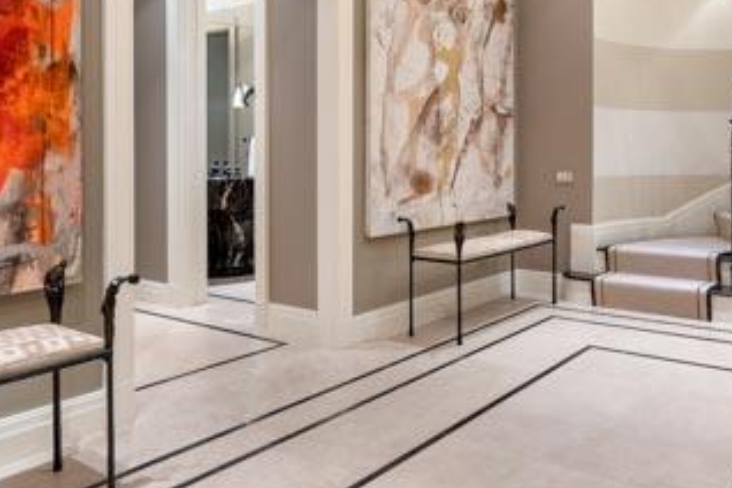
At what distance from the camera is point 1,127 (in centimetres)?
267

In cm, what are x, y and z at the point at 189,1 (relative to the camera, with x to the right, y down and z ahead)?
(-134, -194, 537)

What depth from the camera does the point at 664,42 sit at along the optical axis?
538 centimetres

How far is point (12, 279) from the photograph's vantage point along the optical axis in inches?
109

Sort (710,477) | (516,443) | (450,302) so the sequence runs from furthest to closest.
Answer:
(450,302) > (516,443) > (710,477)

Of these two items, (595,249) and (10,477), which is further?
(595,249)

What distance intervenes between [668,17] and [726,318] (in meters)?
2.86

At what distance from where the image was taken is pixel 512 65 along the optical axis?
5192mm

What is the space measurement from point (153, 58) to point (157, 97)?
0.32 meters

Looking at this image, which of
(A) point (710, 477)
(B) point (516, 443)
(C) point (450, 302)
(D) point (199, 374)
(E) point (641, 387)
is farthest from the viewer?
(C) point (450, 302)

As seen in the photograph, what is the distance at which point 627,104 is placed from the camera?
519 centimetres

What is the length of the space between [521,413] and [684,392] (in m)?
0.86

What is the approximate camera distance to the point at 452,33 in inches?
180

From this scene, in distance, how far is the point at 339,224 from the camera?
409cm

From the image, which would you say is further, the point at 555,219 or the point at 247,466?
the point at 555,219

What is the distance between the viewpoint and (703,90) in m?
5.51

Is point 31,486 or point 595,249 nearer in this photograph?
point 31,486

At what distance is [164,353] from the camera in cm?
443

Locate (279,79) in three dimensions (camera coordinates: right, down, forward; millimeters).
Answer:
(-545, -1127, 4512)

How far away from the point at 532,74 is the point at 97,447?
13.0 ft

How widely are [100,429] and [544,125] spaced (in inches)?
147

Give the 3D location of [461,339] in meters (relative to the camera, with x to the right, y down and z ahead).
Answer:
(0.63, 0.59, 4.19)

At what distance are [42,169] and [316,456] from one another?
1524 mm
